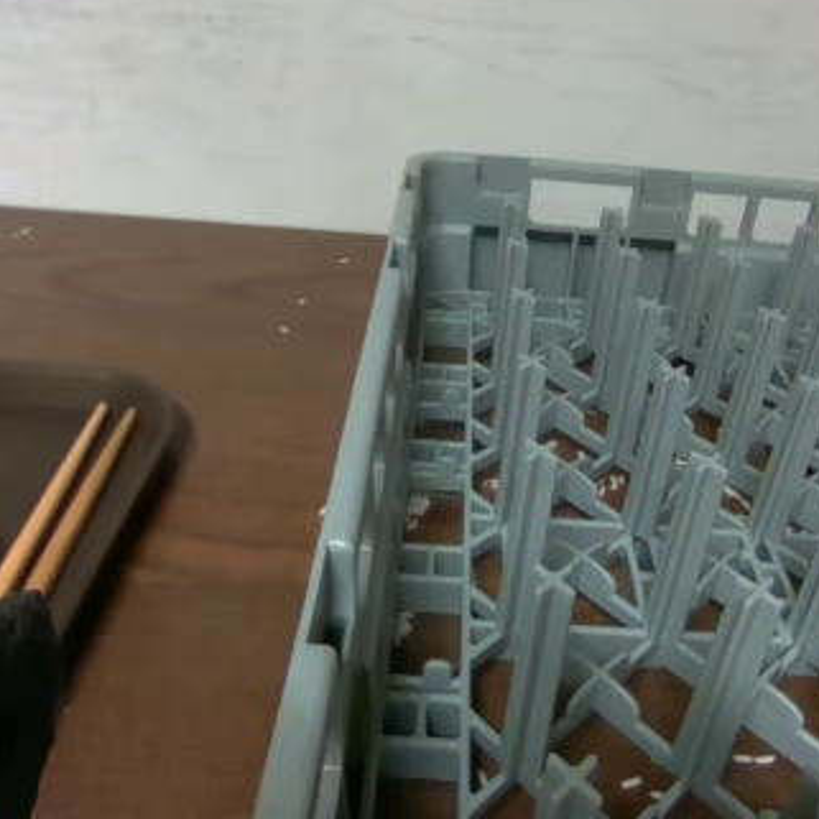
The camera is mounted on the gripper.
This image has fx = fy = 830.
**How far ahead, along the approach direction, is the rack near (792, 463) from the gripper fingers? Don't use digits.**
Twenty-one centimetres.

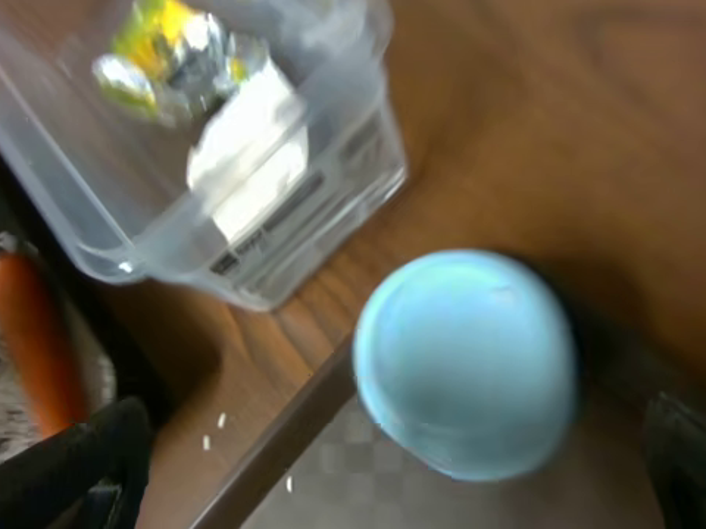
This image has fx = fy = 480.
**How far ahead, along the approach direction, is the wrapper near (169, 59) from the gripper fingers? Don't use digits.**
Twenty-four centimetres.

